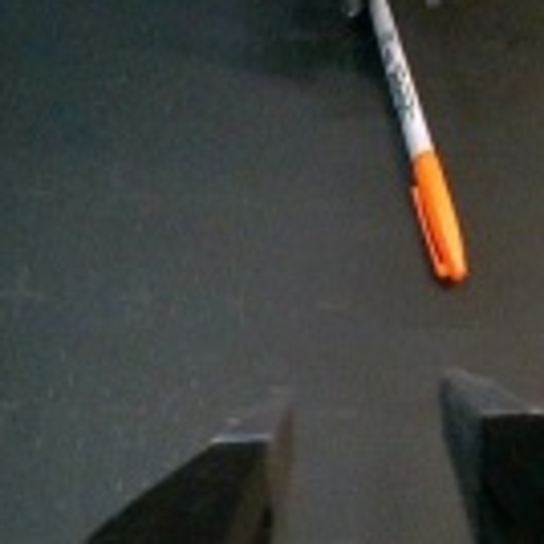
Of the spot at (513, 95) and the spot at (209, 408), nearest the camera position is the spot at (209, 408).
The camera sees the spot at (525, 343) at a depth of 27.3 cm.
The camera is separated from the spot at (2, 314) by 28.0 cm.
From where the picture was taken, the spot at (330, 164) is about 30.6 cm away.
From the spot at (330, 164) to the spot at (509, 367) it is 11.0 cm.
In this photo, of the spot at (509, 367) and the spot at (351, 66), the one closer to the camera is the spot at (509, 367).
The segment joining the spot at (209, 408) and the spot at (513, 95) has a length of 19.6 cm.
